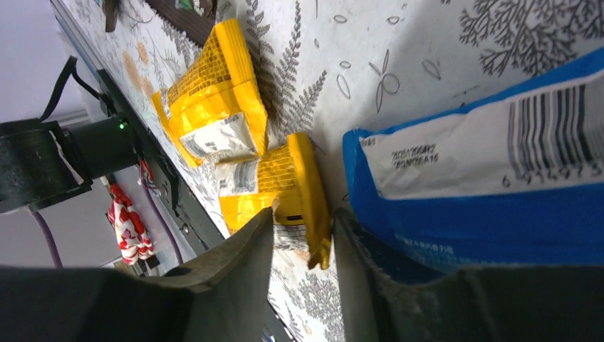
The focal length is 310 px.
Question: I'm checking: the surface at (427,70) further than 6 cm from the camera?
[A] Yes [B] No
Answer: [A]

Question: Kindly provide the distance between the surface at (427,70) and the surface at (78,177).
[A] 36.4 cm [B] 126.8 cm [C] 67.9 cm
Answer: [A]

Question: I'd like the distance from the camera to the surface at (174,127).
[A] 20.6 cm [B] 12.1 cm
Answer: [A]

